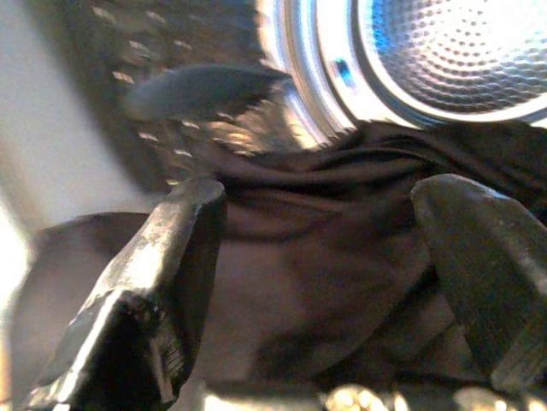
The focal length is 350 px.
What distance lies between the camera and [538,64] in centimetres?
43.9

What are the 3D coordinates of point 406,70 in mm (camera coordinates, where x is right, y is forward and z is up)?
(202, 521, 197)

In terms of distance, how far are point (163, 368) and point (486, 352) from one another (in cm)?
6.1

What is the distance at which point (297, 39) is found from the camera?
554 millimetres

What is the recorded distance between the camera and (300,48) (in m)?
0.555

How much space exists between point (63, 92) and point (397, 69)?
455 millimetres

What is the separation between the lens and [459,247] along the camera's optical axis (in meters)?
0.078

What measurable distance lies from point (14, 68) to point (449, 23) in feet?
1.697

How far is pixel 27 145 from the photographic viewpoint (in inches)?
8.93

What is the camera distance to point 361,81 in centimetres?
55.0

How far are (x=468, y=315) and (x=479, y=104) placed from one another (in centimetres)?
50.3

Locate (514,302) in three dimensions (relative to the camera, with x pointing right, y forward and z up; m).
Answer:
(0.043, 0.061, -0.018)

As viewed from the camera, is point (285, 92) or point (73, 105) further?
point (285, 92)

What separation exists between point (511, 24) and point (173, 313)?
564 mm

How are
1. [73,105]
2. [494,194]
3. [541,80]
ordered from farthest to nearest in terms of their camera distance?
[541,80]
[73,105]
[494,194]

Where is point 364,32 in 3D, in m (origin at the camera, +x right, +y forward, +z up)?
(0.142, 0.535, 0.261)

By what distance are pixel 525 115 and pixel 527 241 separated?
504mm

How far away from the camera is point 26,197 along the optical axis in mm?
216

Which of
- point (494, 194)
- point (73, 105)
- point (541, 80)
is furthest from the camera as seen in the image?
point (541, 80)

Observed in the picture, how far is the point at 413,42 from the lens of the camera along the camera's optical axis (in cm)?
50.9

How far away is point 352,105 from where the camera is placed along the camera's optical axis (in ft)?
1.819

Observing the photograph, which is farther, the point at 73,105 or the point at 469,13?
the point at 469,13
